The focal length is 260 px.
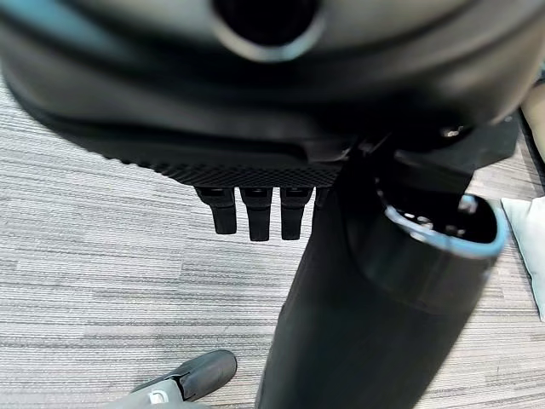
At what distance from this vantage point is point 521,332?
0.791 meters

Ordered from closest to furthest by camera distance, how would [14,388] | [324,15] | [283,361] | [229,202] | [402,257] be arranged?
[324,15] < [402,257] < [283,361] < [229,202] < [14,388]

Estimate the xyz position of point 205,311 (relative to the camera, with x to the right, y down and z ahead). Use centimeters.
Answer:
(-17.3, 21.1, 56.3)

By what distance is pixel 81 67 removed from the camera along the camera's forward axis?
0.146 feet

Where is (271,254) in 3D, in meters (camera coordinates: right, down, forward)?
(-0.033, 0.097, 0.626)

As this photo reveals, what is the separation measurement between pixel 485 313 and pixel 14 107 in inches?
52.69

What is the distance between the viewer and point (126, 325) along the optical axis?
0.522 meters

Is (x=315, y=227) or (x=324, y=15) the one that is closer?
(x=324, y=15)

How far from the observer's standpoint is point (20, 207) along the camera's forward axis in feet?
1.748

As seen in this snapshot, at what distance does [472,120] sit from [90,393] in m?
0.697

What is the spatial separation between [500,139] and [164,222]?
0.617 m

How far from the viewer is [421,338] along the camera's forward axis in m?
0.068

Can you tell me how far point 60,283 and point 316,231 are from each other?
648mm

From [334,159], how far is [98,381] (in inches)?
25.86

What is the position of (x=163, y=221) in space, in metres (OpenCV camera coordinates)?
(-0.275, 0.015, 0.586)

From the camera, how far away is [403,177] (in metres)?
0.064

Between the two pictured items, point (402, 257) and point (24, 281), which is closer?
point (402, 257)

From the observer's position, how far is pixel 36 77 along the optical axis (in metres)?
0.046

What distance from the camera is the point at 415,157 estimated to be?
6.1 cm

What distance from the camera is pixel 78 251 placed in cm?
53.9

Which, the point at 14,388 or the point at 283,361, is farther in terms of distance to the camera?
the point at 14,388

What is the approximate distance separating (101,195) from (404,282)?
672 millimetres

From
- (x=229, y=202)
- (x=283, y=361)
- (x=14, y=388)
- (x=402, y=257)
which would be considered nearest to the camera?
(x=402, y=257)
